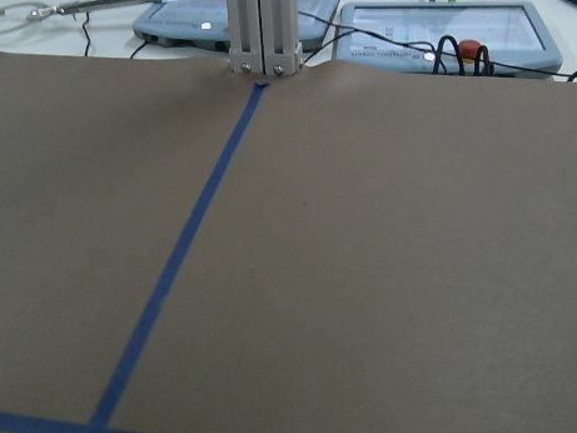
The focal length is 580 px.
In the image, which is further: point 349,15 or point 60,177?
point 349,15

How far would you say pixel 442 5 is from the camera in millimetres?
884

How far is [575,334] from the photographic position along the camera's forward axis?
0.319m

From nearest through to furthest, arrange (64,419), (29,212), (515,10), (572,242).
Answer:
1. (64,419)
2. (572,242)
3. (29,212)
4. (515,10)

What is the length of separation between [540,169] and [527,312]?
0.147 metres

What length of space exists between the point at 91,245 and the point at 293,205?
5.48 inches

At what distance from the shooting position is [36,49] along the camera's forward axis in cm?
88.4

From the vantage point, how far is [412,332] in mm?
327

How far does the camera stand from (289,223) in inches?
15.83

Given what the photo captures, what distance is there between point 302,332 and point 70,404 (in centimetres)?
12.5

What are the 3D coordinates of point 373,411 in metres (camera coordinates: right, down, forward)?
(0.043, 0.097, 0.292)

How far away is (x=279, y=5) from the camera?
51.4 cm

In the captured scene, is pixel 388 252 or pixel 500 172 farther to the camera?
pixel 500 172

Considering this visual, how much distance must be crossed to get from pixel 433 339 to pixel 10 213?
307 mm

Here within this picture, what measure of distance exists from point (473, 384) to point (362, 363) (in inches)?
2.30

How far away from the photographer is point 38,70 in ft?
1.980

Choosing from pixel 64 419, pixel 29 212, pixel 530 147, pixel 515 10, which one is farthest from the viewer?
pixel 515 10

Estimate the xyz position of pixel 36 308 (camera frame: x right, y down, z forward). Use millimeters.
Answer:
(-150, 55, 356)

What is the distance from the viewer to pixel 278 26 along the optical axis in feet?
1.733

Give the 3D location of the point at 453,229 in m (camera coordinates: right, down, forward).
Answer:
(0.112, 0.009, 0.389)

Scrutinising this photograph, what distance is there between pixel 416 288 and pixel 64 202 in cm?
26.1

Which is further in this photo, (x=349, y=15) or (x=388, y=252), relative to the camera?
(x=349, y=15)

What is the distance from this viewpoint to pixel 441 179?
1.415 feet
